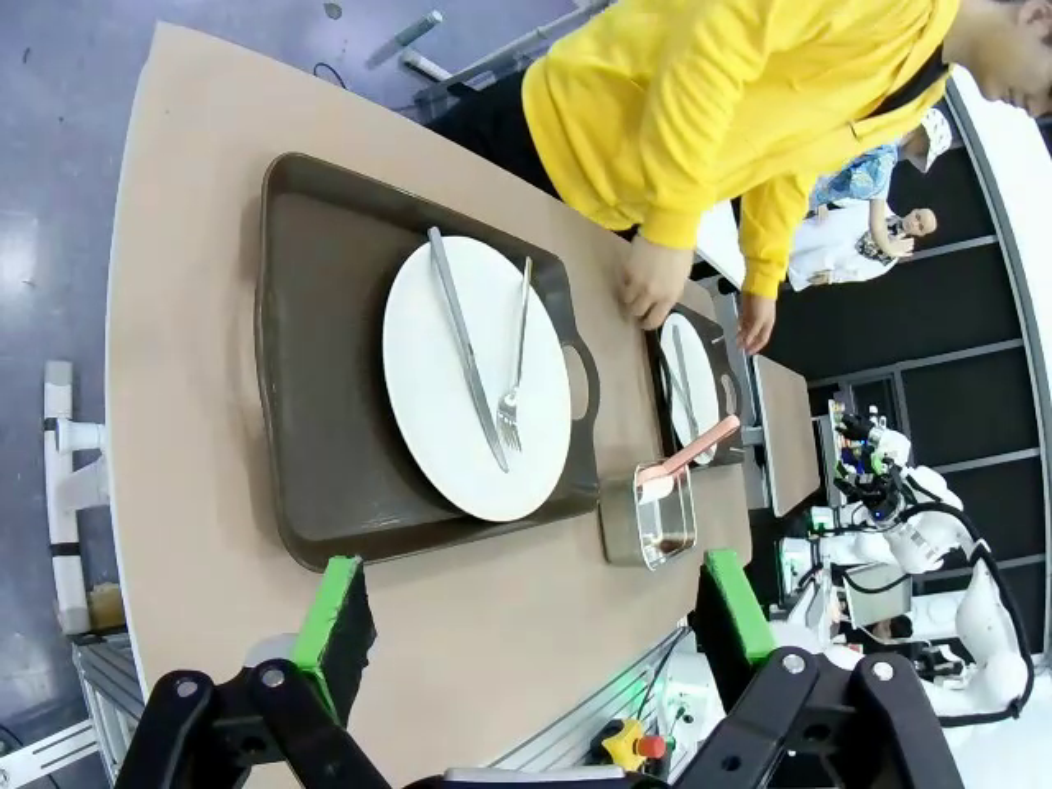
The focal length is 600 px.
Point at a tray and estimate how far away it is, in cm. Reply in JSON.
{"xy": [352, 492], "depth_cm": 40.6}
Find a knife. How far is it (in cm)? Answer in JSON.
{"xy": [439, 258], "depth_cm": 48.8}
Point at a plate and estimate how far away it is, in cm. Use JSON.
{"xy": [436, 418], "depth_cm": 46.8}
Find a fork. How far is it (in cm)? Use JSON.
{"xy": [510, 403], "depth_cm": 55.4}
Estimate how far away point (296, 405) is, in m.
0.380
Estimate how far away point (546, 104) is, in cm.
79.0
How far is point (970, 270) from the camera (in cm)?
330.6
